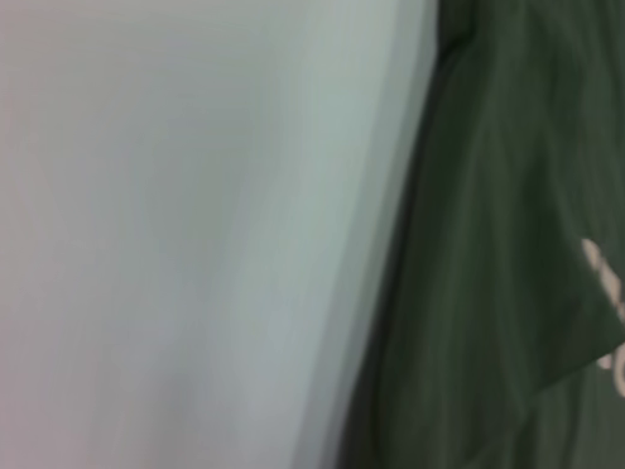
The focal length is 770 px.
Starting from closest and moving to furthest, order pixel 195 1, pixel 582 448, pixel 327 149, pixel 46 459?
pixel 46 459 → pixel 195 1 → pixel 327 149 → pixel 582 448

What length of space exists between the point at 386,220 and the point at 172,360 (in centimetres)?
9.5

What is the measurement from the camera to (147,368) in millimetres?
162

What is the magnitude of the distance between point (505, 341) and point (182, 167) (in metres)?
0.14

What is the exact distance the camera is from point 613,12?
0.43m

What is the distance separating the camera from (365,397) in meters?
0.22

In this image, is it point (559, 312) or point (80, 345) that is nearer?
point (80, 345)

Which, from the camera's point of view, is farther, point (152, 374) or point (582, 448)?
point (582, 448)

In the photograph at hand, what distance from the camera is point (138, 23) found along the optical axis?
165mm

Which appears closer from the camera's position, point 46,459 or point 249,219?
point 46,459

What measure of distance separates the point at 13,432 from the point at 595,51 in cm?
35.5

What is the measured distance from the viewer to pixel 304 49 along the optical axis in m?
0.21

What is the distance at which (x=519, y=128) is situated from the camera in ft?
1.00

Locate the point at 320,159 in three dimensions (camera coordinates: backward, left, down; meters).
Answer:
(-0.214, -0.002, -0.021)

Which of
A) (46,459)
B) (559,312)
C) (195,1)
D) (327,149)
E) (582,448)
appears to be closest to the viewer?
(46,459)

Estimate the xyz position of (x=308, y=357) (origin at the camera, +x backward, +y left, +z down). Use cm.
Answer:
(-20.5, 0.1, 3.3)

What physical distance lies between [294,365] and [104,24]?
0.313 feet

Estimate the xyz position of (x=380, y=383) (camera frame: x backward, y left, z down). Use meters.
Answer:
(-0.226, -0.020, 0.044)

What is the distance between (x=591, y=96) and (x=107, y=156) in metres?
0.30

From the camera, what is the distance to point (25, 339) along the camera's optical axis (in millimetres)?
141

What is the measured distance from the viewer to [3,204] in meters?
0.14

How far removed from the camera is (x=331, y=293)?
214mm
